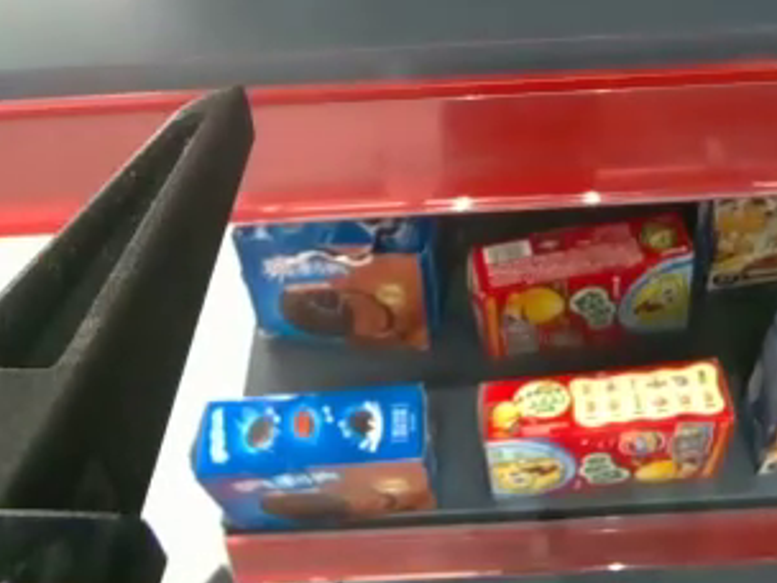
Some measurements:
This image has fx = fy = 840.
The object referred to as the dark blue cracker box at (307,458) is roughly 13.3 centimetres long.
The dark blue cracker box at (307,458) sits 47.1 centimetres from the camera.
